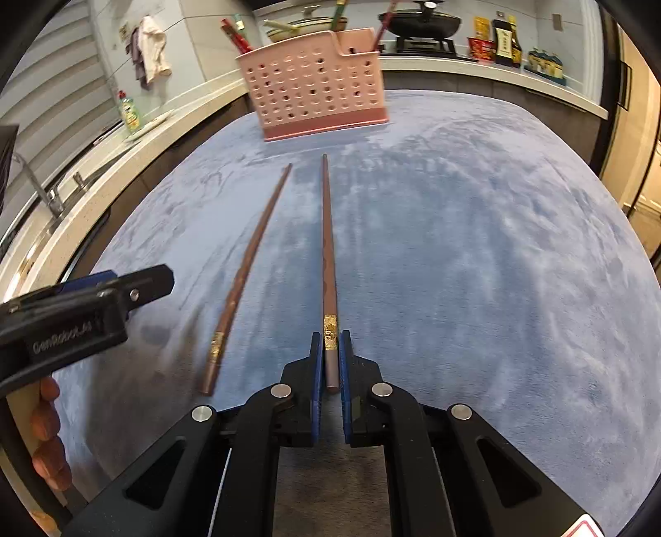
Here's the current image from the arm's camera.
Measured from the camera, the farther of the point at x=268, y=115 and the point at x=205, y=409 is the point at x=268, y=115.
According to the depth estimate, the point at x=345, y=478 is 0.087 m from the camera.
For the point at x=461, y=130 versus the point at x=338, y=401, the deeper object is the point at x=461, y=130.
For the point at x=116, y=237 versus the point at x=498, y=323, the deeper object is the point at x=116, y=237.
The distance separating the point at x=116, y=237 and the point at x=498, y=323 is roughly 0.458 m.
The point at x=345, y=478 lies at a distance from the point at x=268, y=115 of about 0.396 m.
